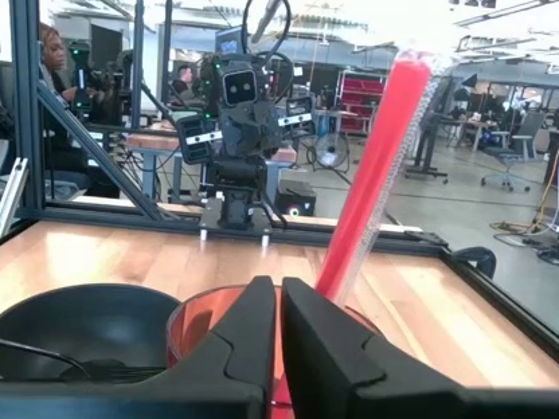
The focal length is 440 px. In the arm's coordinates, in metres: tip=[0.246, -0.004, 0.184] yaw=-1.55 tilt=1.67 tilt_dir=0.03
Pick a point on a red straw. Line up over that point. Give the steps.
Red straw: pixel (376, 167)
Going straight down, the gripper lands: below the image
Gap right in the image ≈ 0.013 m
Gap up in the image ≈ -0.019 m (measured in the arm's xy plane; from this camera angle, the point appears above the landing spot)
Image right, in the arm's axes = (cos(yaw), sin(yaw)) = (cos(-1.55), sin(-1.55)) = (0.021, -1.000)
Image up, in the arm's axes = (-sin(yaw), cos(yaw)) = (1.000, 0.021)
Move = gap right · image right + gap up · image up = 0.013 · (0.021, -1.000) + (-0.019) · (1.000, 0.021) = (-0.019, -0.013) m
Goal = tip + move = (0.246, -0.004) + (-0.019, -0.013) = (0.227, -0.017) m
Length of the move = √((-0.019)² + (-0.013)²) = 0.023 m
Lined up before the move (within 0.02 m)? 0.023 ≥ 0.02, so no
